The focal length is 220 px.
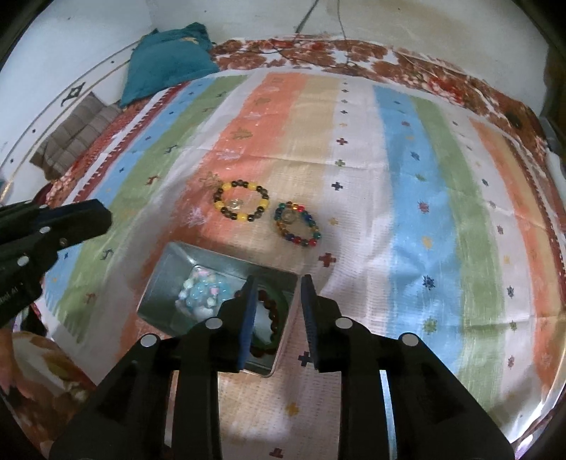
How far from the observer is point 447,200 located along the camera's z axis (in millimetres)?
278

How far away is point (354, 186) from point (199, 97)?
51.1 cm

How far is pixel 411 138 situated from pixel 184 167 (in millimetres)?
443

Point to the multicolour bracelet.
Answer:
[298,225]

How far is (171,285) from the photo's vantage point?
0.213 m

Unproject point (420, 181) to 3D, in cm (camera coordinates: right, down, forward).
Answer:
(22.3, -8.1, 29.7)

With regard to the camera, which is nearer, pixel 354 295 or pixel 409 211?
pixel 354 295

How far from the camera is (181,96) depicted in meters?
0.533

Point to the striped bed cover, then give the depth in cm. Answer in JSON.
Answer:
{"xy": [407, 177], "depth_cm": 30.2}

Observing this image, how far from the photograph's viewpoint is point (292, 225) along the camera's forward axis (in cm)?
27.6

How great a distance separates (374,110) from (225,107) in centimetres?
34.9

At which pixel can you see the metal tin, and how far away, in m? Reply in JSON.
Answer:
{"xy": [170, 276], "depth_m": 0.209}

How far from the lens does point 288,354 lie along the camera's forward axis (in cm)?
19.2

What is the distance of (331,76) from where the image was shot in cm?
51.0

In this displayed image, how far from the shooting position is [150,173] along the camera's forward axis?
35.3 centimetres

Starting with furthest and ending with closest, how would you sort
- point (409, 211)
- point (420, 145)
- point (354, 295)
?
point (420, 145) → point (409, 211) → point (354, 295)

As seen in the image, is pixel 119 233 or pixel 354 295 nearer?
pixel 354 295

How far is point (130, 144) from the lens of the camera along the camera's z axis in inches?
16.92

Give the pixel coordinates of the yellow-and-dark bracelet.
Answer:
(241, 201)

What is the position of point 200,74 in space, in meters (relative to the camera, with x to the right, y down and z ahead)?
(-0.290, -0.557, 0.582)

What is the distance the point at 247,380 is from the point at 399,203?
0.963 ft
